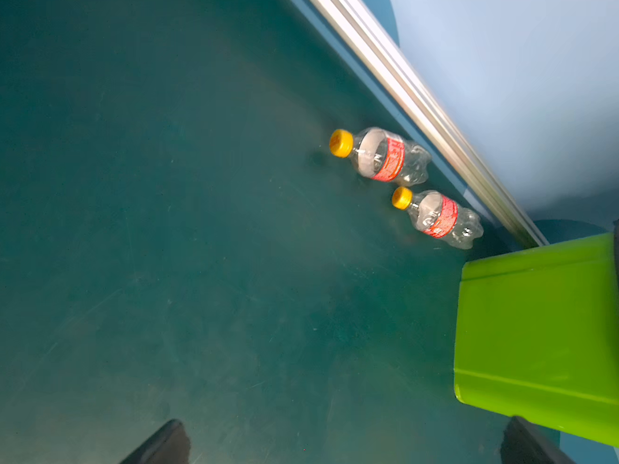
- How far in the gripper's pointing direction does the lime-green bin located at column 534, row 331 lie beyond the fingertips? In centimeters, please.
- Around 27 cm
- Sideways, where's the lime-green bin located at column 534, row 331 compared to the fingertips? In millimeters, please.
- Right: 262 mm
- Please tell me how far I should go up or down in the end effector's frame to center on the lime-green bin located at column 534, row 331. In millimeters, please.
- Down: 211 mm
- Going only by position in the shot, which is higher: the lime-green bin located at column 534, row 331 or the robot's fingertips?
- The lime-green bin located at column 534, row 331
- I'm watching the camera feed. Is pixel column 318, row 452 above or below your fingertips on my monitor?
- Below
